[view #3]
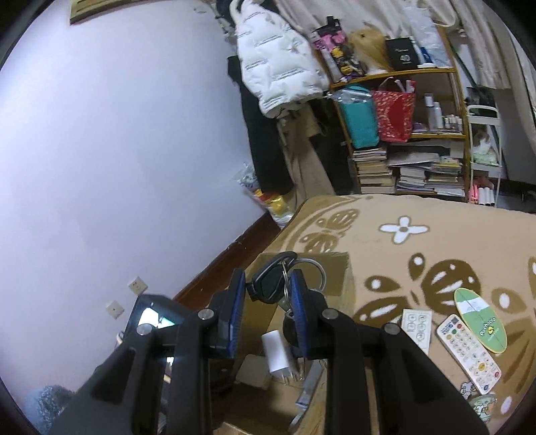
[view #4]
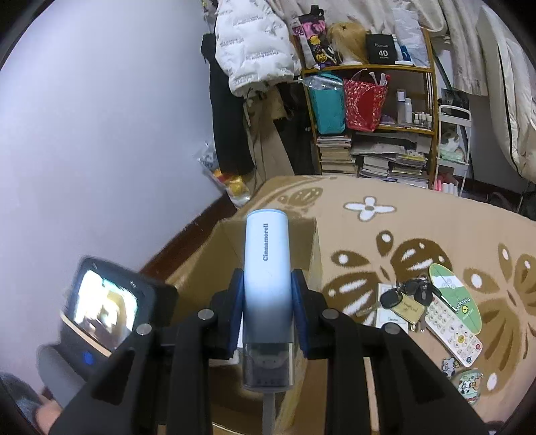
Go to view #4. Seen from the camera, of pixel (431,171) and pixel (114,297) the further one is pixel (431,171).
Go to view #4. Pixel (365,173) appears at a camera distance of 1.049 metres.
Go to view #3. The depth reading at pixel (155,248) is 0.987 metres.
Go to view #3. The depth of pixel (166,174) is 0.979 metres.
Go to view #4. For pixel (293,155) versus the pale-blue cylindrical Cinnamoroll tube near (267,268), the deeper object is pixel (293,155).
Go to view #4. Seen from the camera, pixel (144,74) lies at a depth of 0.733 metres.
